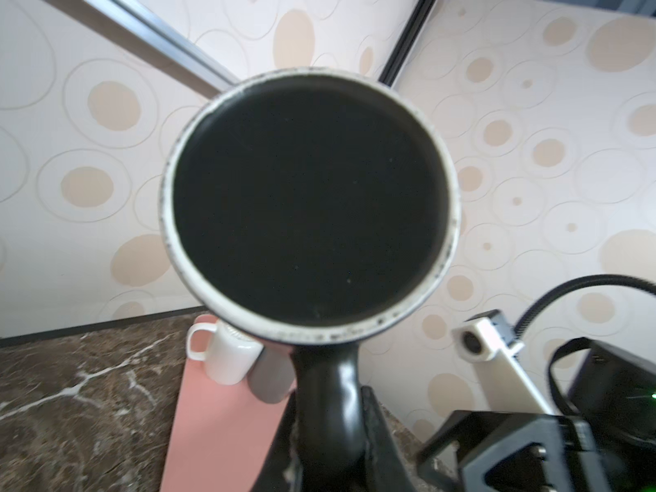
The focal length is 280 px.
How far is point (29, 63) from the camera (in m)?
0.287
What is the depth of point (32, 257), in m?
0.374
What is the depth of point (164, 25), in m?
0.328
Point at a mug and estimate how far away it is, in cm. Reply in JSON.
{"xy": [233, 351], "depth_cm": 45.5}
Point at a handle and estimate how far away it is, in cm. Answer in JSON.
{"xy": [331, 431], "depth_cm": 6.1}
